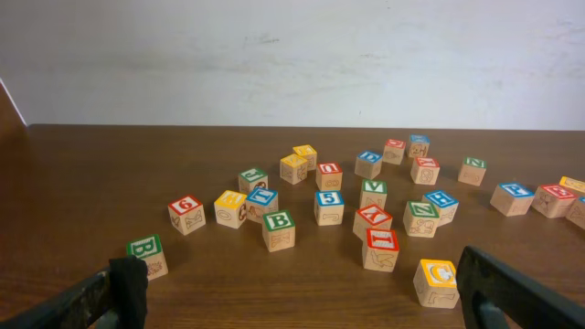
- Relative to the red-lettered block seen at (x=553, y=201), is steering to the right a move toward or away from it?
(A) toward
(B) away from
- A
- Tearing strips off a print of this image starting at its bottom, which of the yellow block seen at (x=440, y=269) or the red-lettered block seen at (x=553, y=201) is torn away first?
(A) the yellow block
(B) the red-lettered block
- A
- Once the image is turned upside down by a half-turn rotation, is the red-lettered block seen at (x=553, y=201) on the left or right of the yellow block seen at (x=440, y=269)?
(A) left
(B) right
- A
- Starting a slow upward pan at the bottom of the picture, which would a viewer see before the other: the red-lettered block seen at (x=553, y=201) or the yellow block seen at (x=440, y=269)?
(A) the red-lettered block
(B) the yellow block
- B
